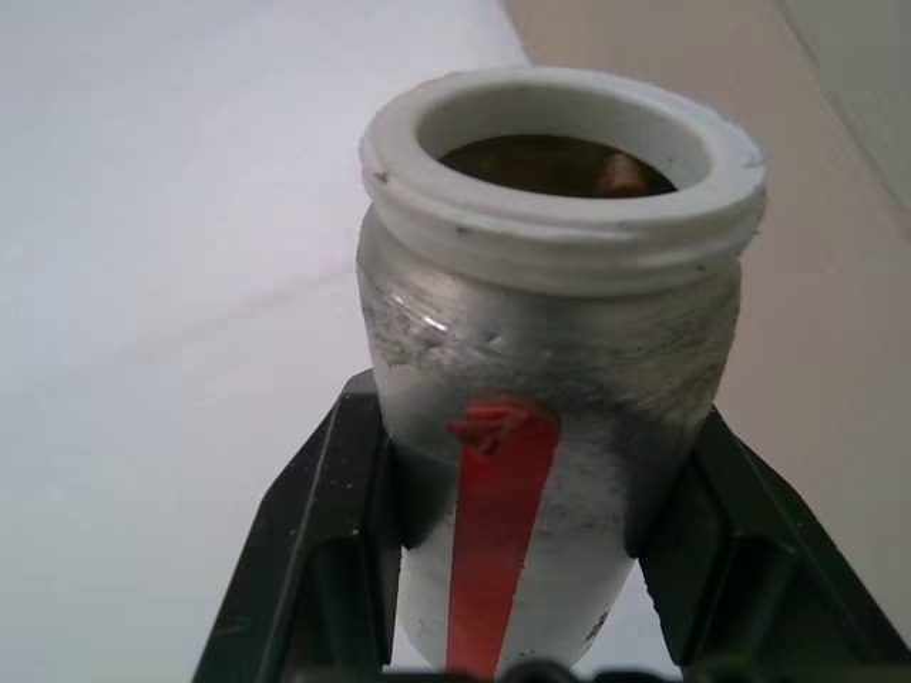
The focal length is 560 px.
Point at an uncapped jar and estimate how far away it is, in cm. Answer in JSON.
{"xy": [547, 356], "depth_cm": 5.5}
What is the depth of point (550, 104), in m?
0.06
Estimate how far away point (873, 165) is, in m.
0.20
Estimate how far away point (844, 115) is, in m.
0.21
